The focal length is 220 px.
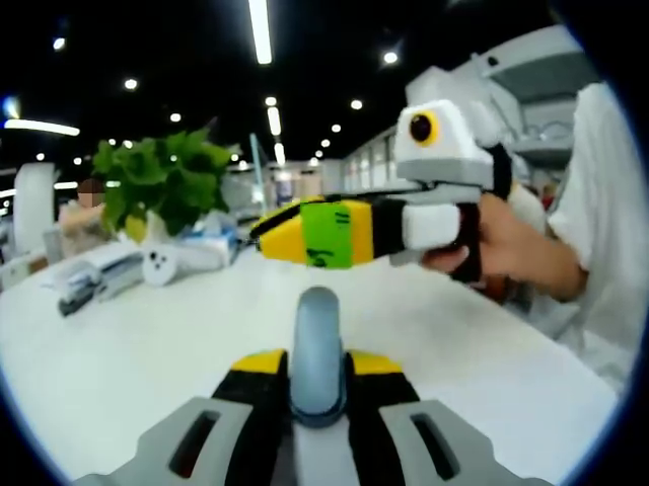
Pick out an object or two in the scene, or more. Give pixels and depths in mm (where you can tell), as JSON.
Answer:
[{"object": "white controller", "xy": [157, 265], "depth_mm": 251}, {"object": "white table", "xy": [151, 344], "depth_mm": 129}, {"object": "green potted plant", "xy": [162, 182], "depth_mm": 252}, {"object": "blue-and-white box", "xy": [208, 243], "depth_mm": 329}, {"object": "grey-blue rounded punch handle", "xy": [316, 344], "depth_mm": 86}, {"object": "white shirt", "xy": [603, 203]}]

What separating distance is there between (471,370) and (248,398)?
138 mm

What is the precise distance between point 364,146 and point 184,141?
5.782 meters

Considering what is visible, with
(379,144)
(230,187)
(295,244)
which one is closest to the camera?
(295,244)

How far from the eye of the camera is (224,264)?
1.116 ft

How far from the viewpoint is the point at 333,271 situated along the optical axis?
0.321 meters

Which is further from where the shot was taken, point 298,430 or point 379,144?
point 379,144

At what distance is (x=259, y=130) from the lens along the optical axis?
14.350ft

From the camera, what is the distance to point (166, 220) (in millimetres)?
294

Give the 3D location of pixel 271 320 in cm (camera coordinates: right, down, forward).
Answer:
(-4.8, 6.3, 18.9)

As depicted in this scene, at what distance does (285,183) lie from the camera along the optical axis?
6609 millimetres

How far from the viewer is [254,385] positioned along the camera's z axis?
2.72 inches

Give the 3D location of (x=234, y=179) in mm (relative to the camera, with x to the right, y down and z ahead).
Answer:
(-2698, -2209, 5971)

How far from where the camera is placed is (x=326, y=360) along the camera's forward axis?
80 millimetres

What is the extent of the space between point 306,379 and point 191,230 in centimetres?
37.9

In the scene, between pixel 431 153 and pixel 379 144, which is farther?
pixel 379 144

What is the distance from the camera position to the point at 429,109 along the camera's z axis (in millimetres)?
117

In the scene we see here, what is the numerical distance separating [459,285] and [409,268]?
9.2cm
